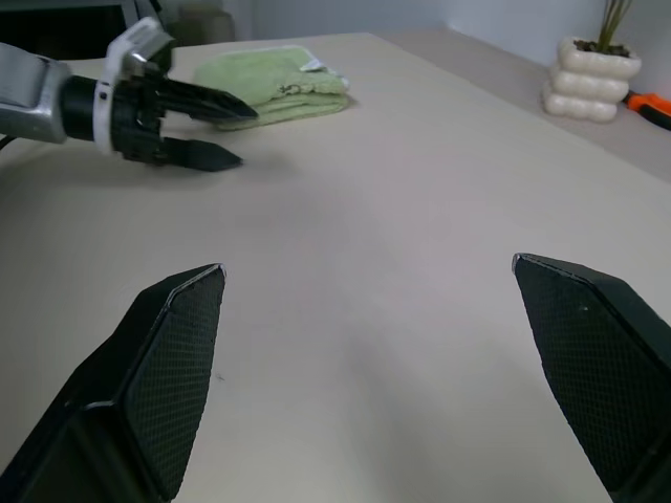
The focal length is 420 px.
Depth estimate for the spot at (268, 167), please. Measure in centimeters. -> Around 38.9 cm.
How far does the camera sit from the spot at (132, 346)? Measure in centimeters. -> Around 6.3 cm.
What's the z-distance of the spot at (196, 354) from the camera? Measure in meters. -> Around 0.080 m.
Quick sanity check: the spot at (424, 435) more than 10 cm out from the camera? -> Yes.
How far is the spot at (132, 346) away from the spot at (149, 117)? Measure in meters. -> Around 0.314 m.
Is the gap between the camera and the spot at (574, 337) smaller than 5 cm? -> No.
